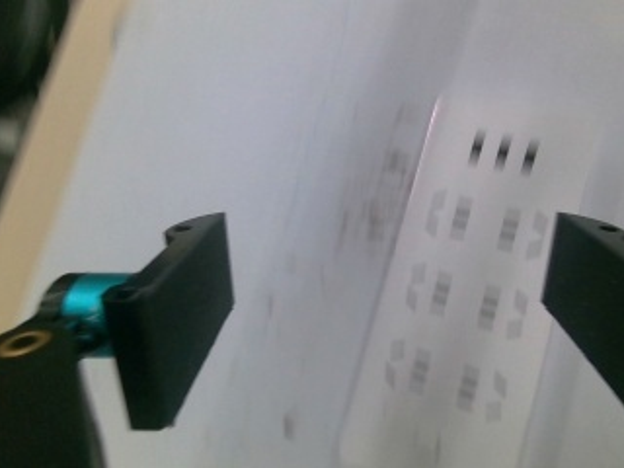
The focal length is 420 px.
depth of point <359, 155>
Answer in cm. about 27.8 centimetres
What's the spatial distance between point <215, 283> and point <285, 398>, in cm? about 19.1 centimetres
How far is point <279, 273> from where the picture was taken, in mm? about 285 millimetres
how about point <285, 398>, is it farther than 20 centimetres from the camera yes
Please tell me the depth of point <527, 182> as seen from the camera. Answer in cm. about 21.1 centimetres
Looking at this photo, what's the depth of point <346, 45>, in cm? about 29.5 centimetres
